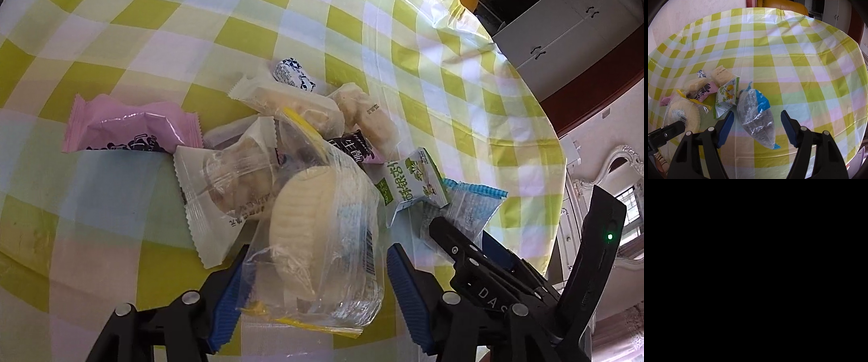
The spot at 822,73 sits 7.6 inches from the camera.
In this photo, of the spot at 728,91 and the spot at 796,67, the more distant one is the spot at 796,67.
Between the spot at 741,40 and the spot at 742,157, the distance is 14.1 inches.
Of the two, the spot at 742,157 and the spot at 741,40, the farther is the spot at 741,40.
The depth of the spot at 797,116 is 5.5 inches.
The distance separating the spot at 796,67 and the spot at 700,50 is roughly 15.5 inches.
